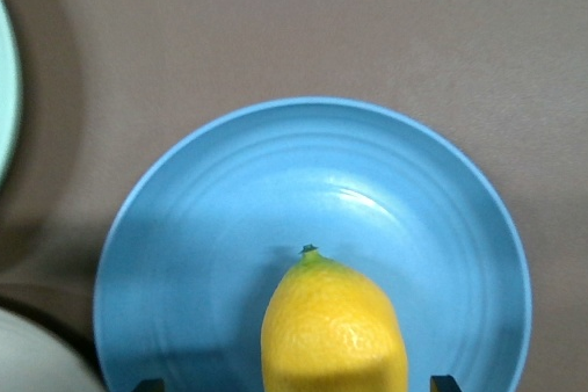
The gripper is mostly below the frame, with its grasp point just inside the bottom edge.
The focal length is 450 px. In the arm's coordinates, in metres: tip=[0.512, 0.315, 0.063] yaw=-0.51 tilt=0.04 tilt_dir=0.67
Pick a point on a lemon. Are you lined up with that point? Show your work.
Lemon: at (334, 362)
Spot straight below the gripper: (299, 377)
Offset right in the picture ~ 0.013 m
Offset up in the picture ~ 0.005 m
Picture right, in the arm's axes = (cos(yaw), sin(yaw)) = (cos(-0.51), sin(-0.51)) = (0.873, -0.488)
Picture up, in the arm's axes = (-sin(yaw), cos(yaw)) = (0.488, 0.873)
Move = offset right * picture right + offset up * picture up = 0.013 * (0.873, -0.488) + 0.005 * (0.488, 0.873) = (0.014, -0.002) m
New position = tip + move = (0.512, 0.315) + (0.014, -0.002) = (0.526, 0.313) m
Distance to move = sqrt(0.014**2 + (-0.002)**2) = 0.014 m
Lined up (within 0.02 m)? 0.014 < 0.02, so yes
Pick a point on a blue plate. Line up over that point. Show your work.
Blue plate: at (350, 178)
Spot straight below the gripper: (299, 377)
Offset right in the picture ~ 0.024 m
Offset up in the picture ~ 0.074 m
Picture right, in the arm's axes = (cos(yaw), sin(yaw)) = (cos(-0.51), sin(-0.51)) = (0.873, -0.488)
Picture up, in the arm's axes = (-sin(yaw), cos(yaw)) = (0.488, 0.873)
Move = offset right * picture right + offset up * picture up = 0.024 * (0.873, -0.488) + 0.074 * (0.488, 0.873) = (0.057, 0.053) m
New position = tip + move = (0.512, 0.315) + (0.057, 0.053) = (0.569, 0.368) m
Distance to move = sqrt(0.057**2 + 0.053**2) = 0.078 m
Lined up before the move (within 0.02 m)? 0.078 >= 0.02, so no
